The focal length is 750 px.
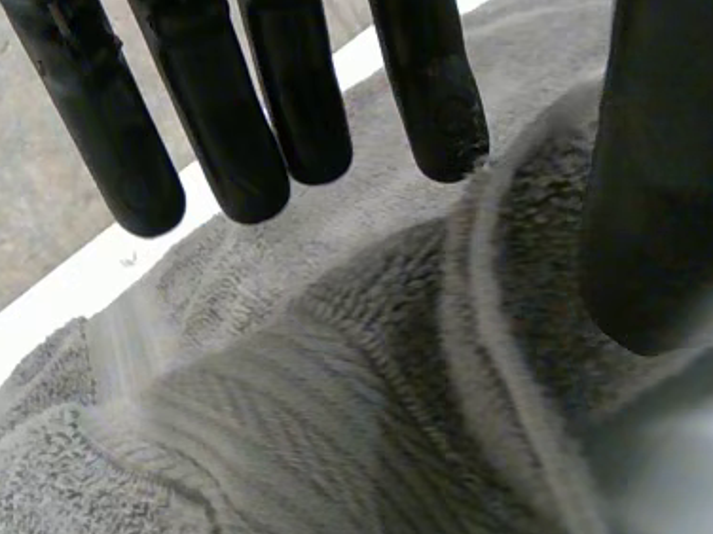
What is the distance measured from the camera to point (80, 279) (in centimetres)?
56.1

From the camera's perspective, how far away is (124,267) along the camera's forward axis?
1.778 feet

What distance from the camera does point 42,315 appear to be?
0.550m

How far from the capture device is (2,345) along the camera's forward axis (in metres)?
0.545

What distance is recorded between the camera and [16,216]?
0.582m

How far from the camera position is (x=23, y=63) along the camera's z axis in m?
0.564

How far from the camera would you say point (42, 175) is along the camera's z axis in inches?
23.03

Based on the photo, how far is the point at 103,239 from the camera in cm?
59.7
